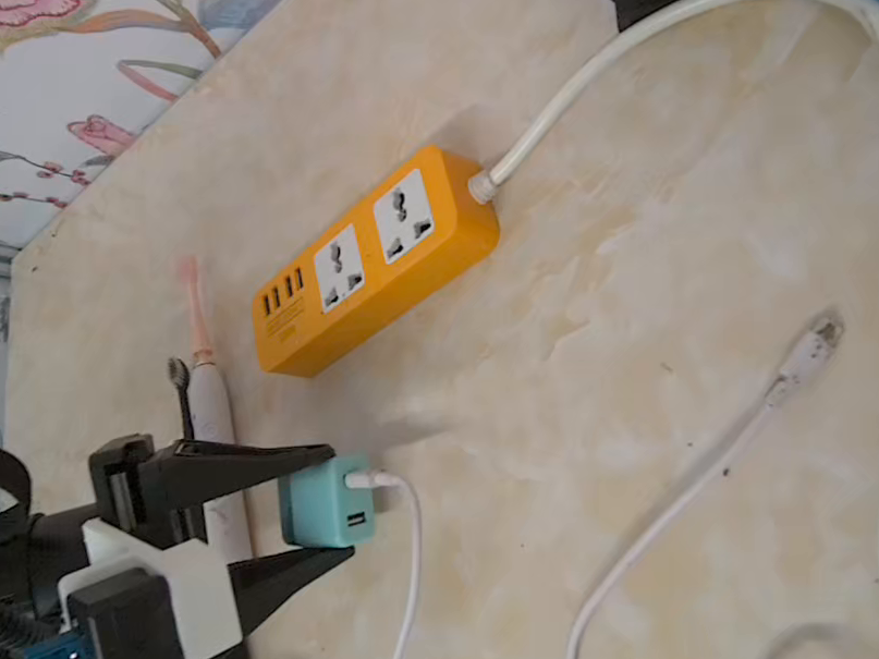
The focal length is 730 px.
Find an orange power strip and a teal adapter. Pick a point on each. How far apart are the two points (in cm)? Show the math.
Orange power strip: at (419, 230), depth ~ 34.6 cm
Teal adapter: at (325, 512), depth ~ 33.9 cm
Offset in the image plane ~ 13.0 cm
Depth offset = 34.6 - 33.9 = 0.7 cm
Straight-line distance = sqrt(offset in the image plane**2 + depth offset**2) = sqrt(13.0**2 + 0.7**2) = 13.0 cm
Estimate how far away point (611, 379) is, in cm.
30.1
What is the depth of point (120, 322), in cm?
60.7
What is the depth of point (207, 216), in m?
0.532
